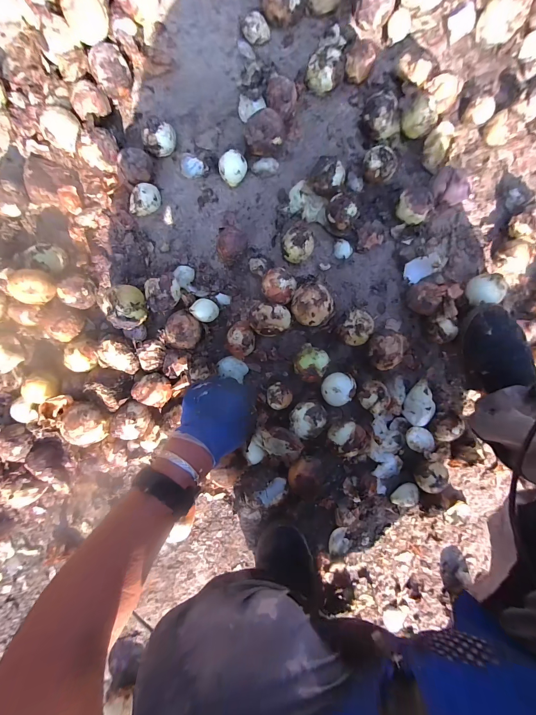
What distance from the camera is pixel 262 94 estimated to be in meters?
0.494

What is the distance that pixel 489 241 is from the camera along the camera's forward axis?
0.534 m

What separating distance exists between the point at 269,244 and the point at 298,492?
43.9cm

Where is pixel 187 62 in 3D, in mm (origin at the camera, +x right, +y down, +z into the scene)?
(-140, -513, 495)

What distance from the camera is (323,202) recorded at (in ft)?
1.701

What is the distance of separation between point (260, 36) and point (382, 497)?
862 millimetres

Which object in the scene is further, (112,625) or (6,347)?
(6,347)

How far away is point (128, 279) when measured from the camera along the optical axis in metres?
0.490

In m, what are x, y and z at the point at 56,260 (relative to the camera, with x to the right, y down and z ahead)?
(-0.334, -0.153, 0.450)

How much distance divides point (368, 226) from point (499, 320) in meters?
0.273

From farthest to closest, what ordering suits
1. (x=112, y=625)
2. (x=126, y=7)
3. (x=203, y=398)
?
1. (x=126, y=7)
2. (x=203, y=398)
3. (x=112, y=625)

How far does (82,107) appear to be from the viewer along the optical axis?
0.444 metres

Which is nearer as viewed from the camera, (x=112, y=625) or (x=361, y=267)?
(x=112, y=625)

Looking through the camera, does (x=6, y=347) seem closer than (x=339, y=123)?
Yes

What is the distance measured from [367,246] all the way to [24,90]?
62.5 cm

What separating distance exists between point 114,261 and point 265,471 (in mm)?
454

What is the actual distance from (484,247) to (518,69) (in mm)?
346

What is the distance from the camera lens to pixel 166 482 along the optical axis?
0.994 feet

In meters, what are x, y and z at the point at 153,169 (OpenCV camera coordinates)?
(-0.197, -0.322, 0.487)

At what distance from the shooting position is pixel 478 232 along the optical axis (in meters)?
0.543

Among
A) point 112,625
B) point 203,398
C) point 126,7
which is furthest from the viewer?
point 126,7

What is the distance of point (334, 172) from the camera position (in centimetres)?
47.7

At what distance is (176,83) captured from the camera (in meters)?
0.498
